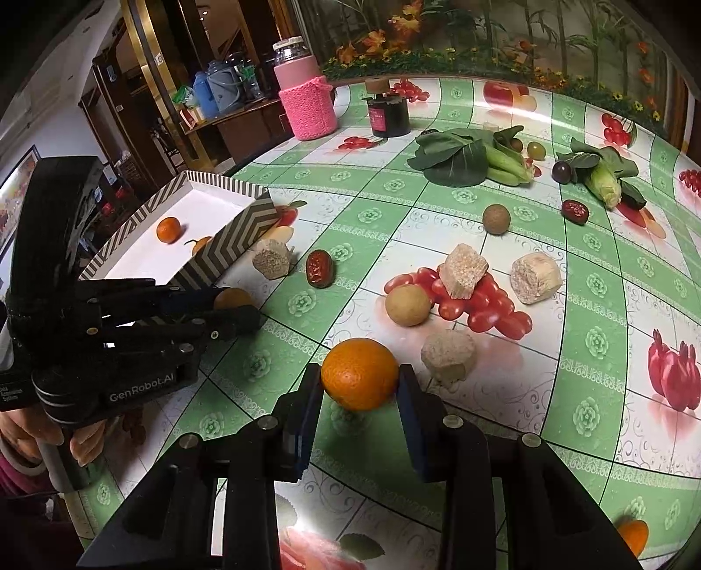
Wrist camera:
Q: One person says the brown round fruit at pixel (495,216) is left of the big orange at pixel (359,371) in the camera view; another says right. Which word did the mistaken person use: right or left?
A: Left.
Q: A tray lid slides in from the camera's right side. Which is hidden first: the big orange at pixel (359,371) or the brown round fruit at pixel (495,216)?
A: The brown round fruit.
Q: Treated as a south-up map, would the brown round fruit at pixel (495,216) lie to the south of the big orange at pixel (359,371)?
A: Yes.
